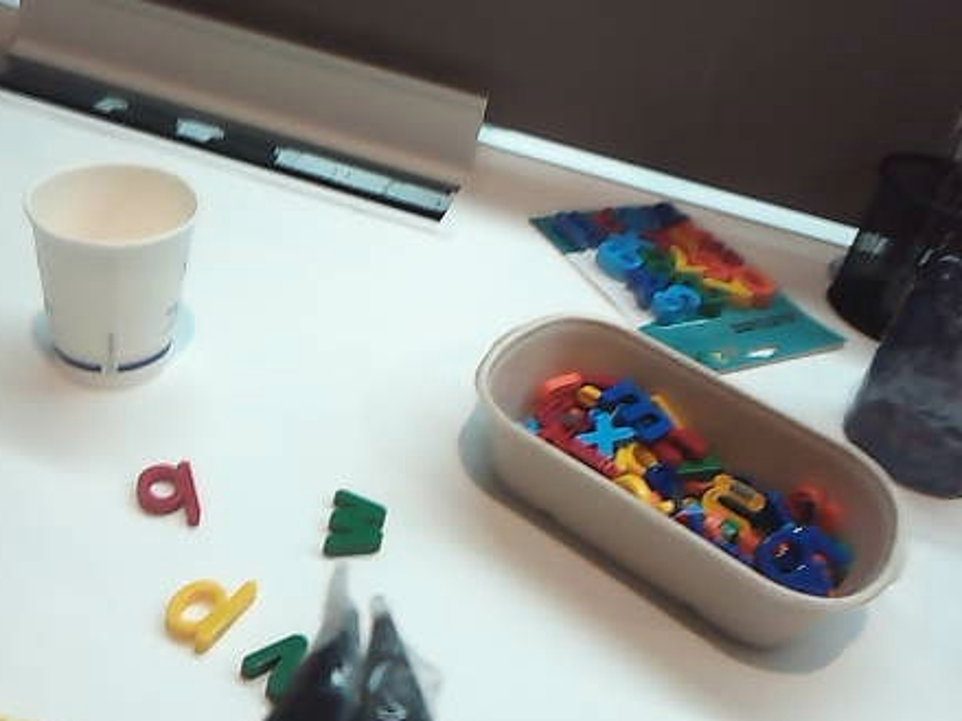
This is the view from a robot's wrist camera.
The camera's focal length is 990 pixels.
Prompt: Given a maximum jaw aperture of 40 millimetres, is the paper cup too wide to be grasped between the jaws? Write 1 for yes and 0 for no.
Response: 1

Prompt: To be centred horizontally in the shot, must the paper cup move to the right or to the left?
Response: right

